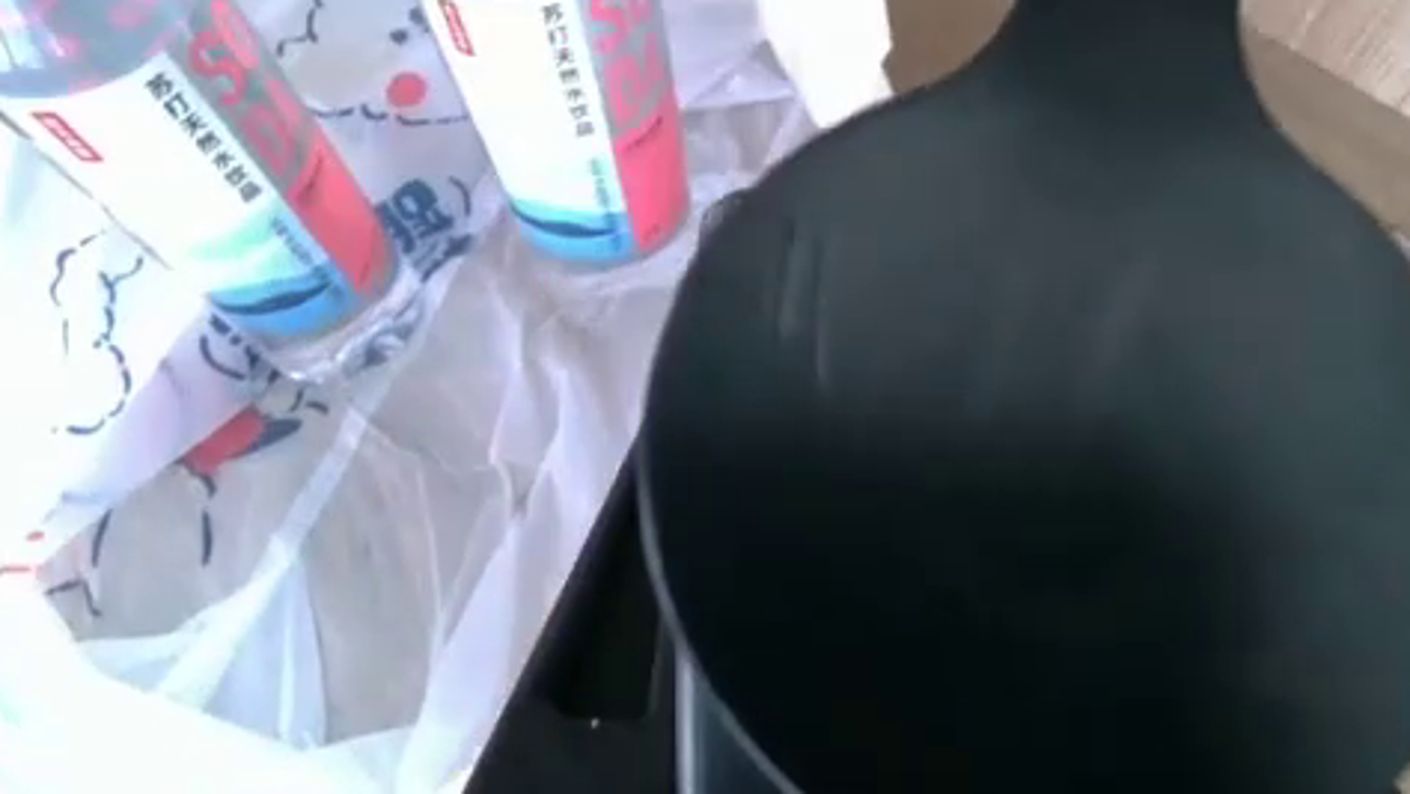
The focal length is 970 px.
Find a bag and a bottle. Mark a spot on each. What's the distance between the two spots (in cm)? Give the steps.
Bag: at (197, 572), depth ≈ 31.4 cm
Bottle: at (90, 28), depth ≈ 19.5 cm
Difference in the image plane ≈ 13.3 cm
Depth difference = 31.4 − 19.5 = 11.9 cm
Total distance = √(difference in the image plane² + depth difference²) = √(13.3² + 11.9²) = 17.8 cm
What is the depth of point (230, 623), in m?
0.308
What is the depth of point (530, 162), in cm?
25.8
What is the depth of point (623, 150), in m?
0.258
